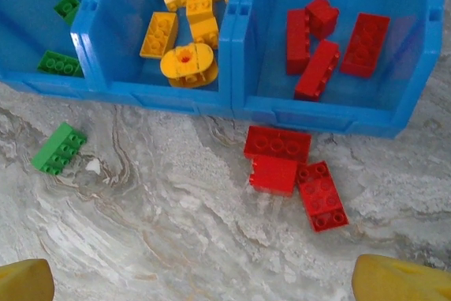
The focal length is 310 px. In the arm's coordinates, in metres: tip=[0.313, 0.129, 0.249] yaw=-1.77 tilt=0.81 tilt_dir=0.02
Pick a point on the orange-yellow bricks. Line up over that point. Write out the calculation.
Orange-yellow bricks: at (161, 31)
Where the gripper would land: (255, 266)
Offset right in the image: about -0.092 m
Offset up in the image: about 0.279 m
Image right, in the arm's axes = (cos(yaw), sin(yaw)) = (cos(-1.77), sin(-1.77)) = (-0.198, -0.980)
Image up, in the arm's axes = (-sin(yaw), cos(yaw)) = (0.980, -0.198)
Move = offset right * image right + offset up * image up = -0.092 * (-0.198, -0.980) + 0.279 * (0.980, -0.198) = (0.292, 0.035) m
Goal = tip + move = (0.313, 0.129) + (0.292, 0.035) = (0.605, 0.164) m
Length of the move = sqrt(0.292^2 + 0.035^2) = 0.294 m
Already lined up (within 0.02 m)? 0.294 >= 0.02, so no
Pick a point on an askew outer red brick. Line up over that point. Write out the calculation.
Askew outer red brick: at (322, 196)
Where the gripper would land: (255, 266)
Offset right in the image: about 0.071 m
Offset up in the image: about 0.062 m
Image right, in the arm's axes = (cos(yaw), sin(yaw)) = (cos(-1.77), sin(-1.77)) = (-0.198, -0.980)
Image up, in the arm's axes = (-sin(yaw), cos(yaw)) = (0.980, -0.198)
Move = offset right * image right + offset up * image up = 0.071 * (-0.198, -0.980) + 0.062 * (0.980, -0.198) = (0.047, -0.082) m
Goal = tip + move = (0.313, 0.129) + (0.047, -0.082) = (0.360, 0.047) m
Length of the move = sqrt(0.047^2 + (-0.082)^2) = 0.095 m
Already lined up (within 0.02 m)? 0.095 >= 0.02, so no
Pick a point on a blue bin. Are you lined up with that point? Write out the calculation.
Blue bin: at (168, 95)
Where the gripper would land: (255, 266)
Offset right in the image: about -0.072 m
Offset up in the image: about 0.170 m
Image right, in the arm's axes = (cos(yaw), sin(yaw)) = (cos(-1.77), sin(-1.77)) = (-0.198, -0.980)
Image up, in the arm's axes = (-sin(yaw), cos(yaw)) = (0.980, -0.198)
Move = offset right * image right + offset up * image up = -0.072 * (-0.198, -0.980) + 0.170 * (0.980, -0.198) = (0.181, 0.037) m
Goal = tip + move = (0.313, 0.129) + (0.181, 0.037) = (0.494, 0.166) m
Length of the move = sqrt(0.181^2 + 0.037^2) = 0.185 m
Lined up (within 0.02 m)? 0.185 >= 0.02, so no
